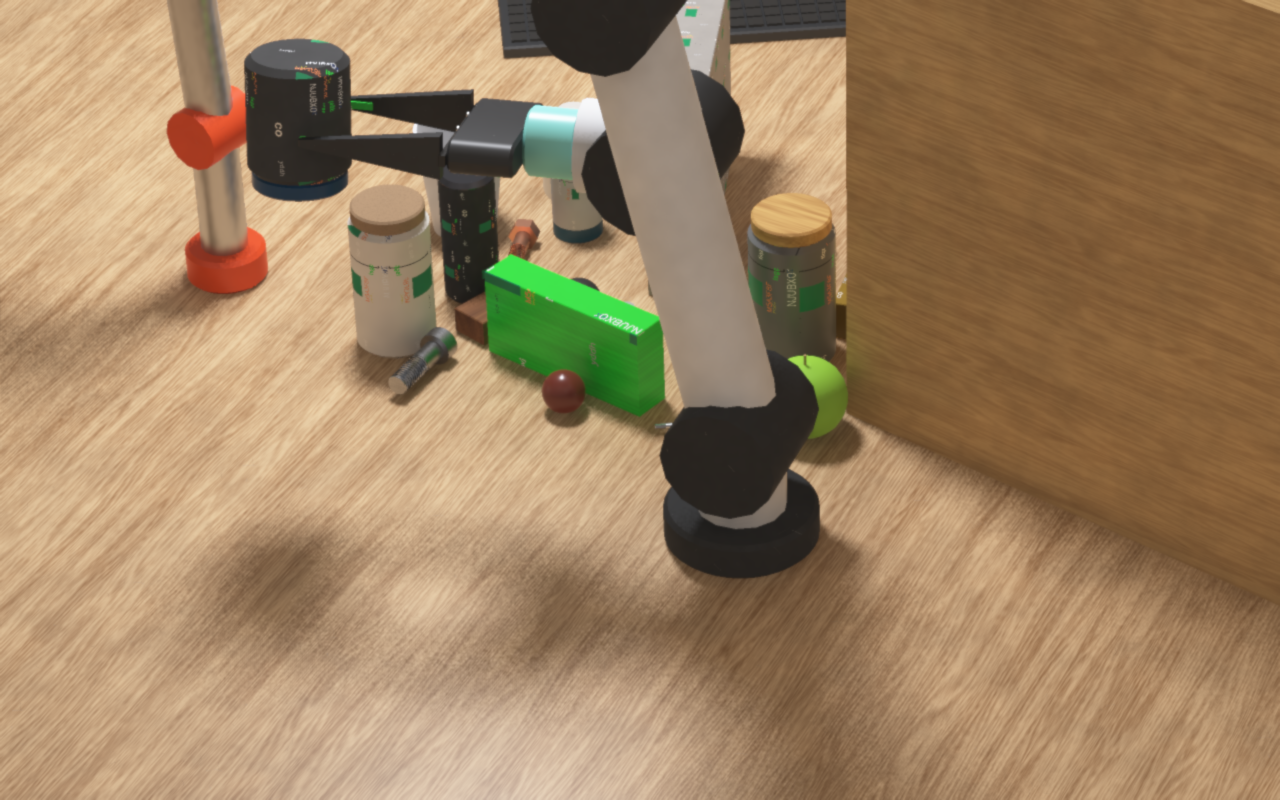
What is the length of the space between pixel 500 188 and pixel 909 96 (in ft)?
2.24

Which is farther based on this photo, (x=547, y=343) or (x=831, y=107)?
(x=831, y=107)

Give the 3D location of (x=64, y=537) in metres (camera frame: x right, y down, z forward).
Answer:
(-0.502, 0.120, 3.535)

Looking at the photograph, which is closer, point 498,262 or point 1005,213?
point 1005,213

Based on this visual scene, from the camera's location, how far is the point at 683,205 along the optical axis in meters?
3.30

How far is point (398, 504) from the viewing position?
3.56 meters

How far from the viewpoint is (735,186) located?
3983mm

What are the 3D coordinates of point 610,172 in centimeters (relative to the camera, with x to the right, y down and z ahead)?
(-2.4, -18.8, 334.5)

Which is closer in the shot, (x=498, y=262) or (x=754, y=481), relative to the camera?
(x=754, y=481)

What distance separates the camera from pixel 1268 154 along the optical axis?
318.4 cm

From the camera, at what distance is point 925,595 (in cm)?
343.0

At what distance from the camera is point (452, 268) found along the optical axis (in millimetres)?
3800

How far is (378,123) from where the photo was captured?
410.4 centimetres

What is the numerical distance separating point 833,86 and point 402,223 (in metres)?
0.65

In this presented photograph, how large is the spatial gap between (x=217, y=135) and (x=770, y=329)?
1.787 ft

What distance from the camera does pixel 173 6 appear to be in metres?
3.70

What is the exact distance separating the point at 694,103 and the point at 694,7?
61.1cm

